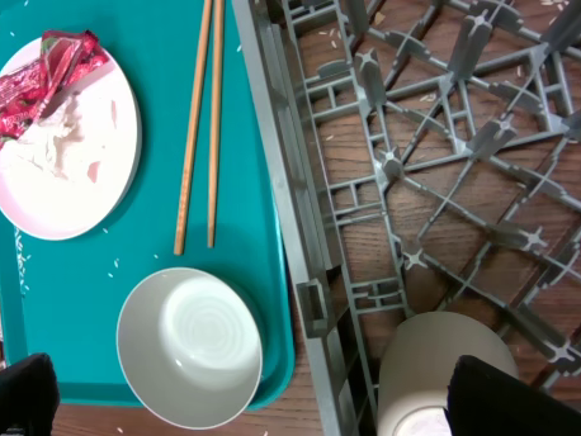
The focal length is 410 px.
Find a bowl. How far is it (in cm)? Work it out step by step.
Location: (188, 337)
Edges: (118, 348), (260, 348)
Size in the image = 260 - 118 = 142 px
Physical size: about 11.1 cm
Depth = focal length * physical size / size in the image = 410 * 11.1 / 142 = 32.0 cm
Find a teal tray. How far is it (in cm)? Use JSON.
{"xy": [61, 306], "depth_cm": 40.1}
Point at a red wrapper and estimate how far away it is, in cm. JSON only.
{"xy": [17, 96], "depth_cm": 36.4}
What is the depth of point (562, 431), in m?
0.06
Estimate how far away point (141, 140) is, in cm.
34.7
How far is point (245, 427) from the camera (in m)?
0.34
